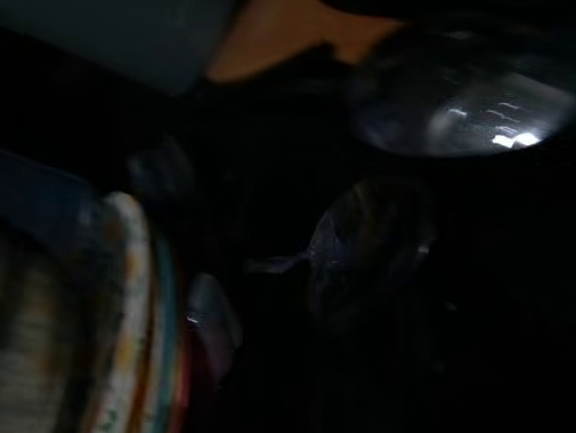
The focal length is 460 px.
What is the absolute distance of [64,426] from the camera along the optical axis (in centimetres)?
21.3

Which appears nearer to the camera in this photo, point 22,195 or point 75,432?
point 75,432

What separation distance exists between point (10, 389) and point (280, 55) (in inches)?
7.33

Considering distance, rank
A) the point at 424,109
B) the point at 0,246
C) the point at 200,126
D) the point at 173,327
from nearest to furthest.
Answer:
1. the point at 424,109
2. the point at 173,327
3. the point at 0,246
4. the point at 200,126

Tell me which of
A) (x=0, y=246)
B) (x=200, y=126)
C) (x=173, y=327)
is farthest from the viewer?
(x=200, y=126)

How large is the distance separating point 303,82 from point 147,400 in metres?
0.139

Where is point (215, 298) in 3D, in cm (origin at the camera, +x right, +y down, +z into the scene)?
(-2.8, 3.1, 17.4)

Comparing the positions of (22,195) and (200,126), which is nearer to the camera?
(200,126)

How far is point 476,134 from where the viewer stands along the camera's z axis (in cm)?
11.0

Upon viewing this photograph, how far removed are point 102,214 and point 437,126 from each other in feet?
0.745

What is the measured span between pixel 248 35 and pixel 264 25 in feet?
0.063

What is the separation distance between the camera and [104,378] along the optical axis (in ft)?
0.706

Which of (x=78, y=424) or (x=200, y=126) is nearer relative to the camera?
(x=78, y=424)

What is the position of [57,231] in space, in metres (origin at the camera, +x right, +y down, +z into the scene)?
(-0.173, 0.011, 0.349)

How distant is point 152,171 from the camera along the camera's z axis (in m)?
0.292

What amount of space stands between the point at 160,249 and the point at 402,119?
0.418 feet

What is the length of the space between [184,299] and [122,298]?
0.054 meters

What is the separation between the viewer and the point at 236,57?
0.262 m

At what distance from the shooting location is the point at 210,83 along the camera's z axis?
0.291 m

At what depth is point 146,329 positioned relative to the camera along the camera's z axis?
18.5cm

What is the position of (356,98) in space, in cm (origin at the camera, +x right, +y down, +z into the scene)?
(2.2, -3.8, 14.8)

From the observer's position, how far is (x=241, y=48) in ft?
0.863

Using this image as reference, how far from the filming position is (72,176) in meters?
0.399
